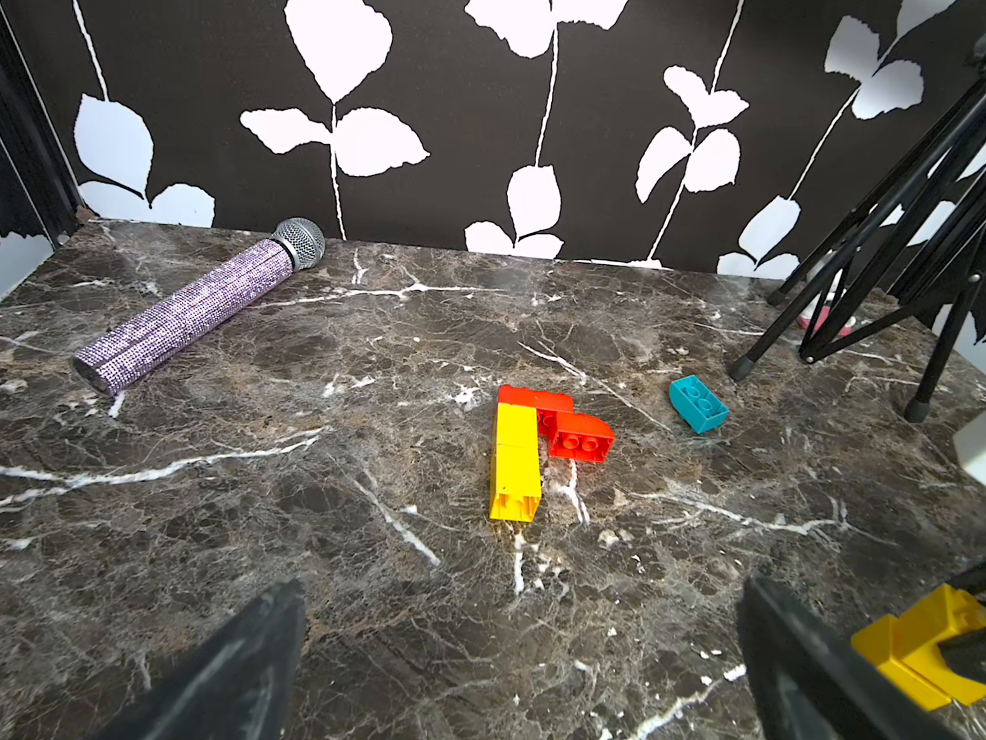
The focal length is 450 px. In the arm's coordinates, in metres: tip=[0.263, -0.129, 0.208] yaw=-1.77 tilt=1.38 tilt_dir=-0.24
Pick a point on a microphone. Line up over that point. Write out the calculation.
Microphone: at (158, 332)
Where the gripper would land: below the picture
Offset right in the picture ≈ -0.247 m
Offset up in the picture ≈ 0.235 m
Picture right, in the arm's axes = (cos(yaw), sin(yaw)) = (cos(-1.77), sin(-1.77)) = (-0.198, -0.980)
Picture up, in the arm's axes = (-sin(yaw), cos(yaw)) = (0.980, -0.198)
Move = offset right * picture right + offset up * picture up = -0.247 * (-0.198, -0.980) + 0.235 * (0.980, -0.198) = (0.279, 0.196) m
Target = tip + move = (0.263, -0.129) + (0.279, 0.196) = (0.542, 0.067) m
Length of the move = sqrt(0.279^2 + 0.196^2) = 0.341 m
Lined up before moving (within 0.02 m)? 0.341 >= 0.02, so no
